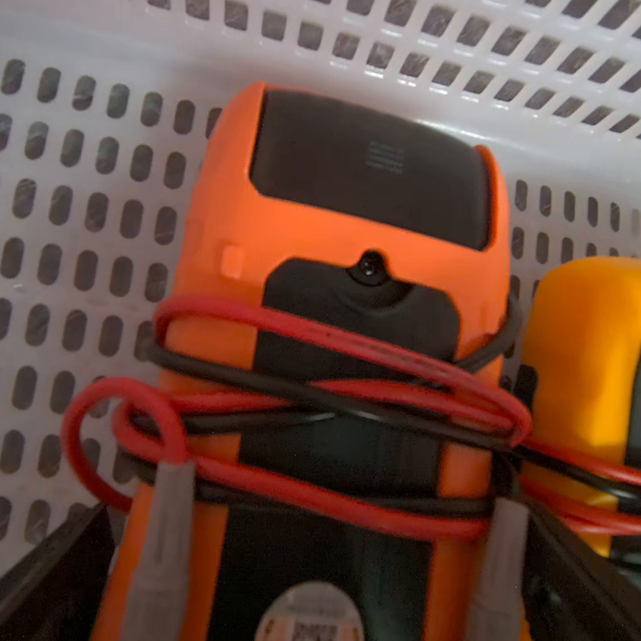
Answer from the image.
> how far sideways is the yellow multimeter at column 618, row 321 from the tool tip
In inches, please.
It comes to 2.9 in right.
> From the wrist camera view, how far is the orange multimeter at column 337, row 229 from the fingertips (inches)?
Around 2.5 in, I'd say.
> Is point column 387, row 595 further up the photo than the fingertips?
No.
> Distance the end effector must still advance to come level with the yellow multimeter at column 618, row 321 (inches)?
0.9 in forward.
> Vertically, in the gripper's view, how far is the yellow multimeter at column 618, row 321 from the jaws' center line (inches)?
Around 1.5 in up, I think.
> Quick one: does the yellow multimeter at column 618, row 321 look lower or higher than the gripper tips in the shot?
In the shot, the yellow multimeter at column 618, row 321 appears higher than the gripper tips.
